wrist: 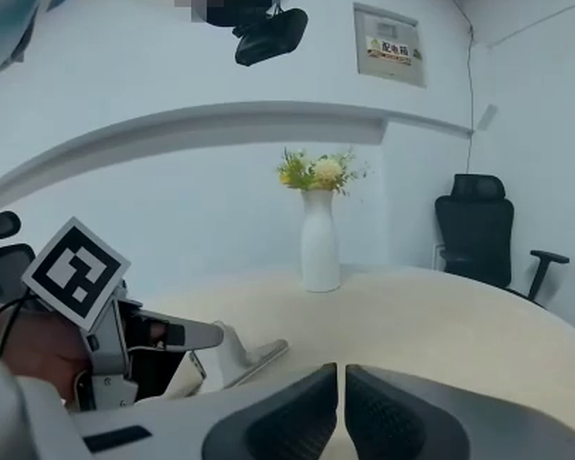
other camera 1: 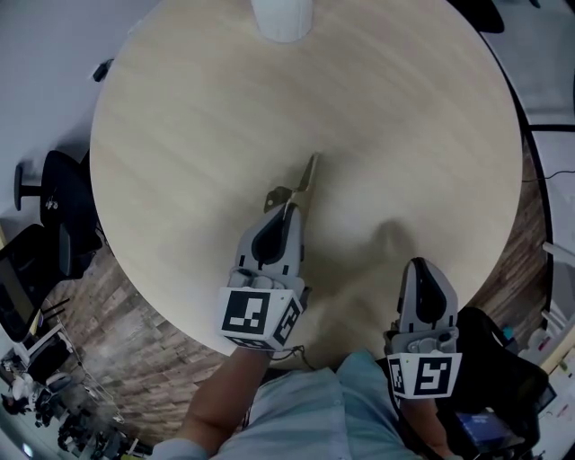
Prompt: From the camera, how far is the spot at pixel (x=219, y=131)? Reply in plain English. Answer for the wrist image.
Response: I'd estimate 116.6 centimetres.

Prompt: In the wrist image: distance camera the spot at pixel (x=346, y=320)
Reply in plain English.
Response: Roughly 35.9 centimetres from the viewpoint.

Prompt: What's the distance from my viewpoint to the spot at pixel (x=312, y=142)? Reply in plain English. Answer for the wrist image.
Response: Estimated at 120.0 centimetres.

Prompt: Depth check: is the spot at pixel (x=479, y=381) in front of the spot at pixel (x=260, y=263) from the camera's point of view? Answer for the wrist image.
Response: Yes.

